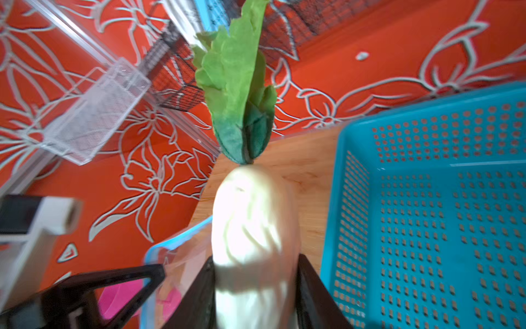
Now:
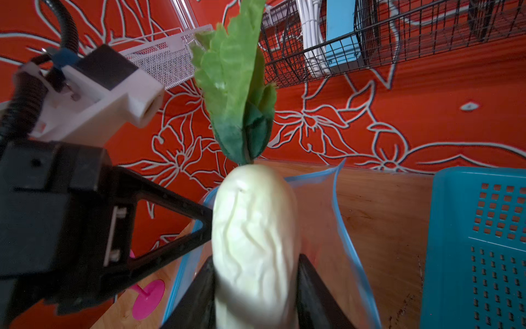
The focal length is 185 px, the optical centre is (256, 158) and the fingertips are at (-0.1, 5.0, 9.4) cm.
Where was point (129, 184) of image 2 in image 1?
[75, 290]
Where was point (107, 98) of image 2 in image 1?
[30, 241]
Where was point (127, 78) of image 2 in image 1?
[36, 214]
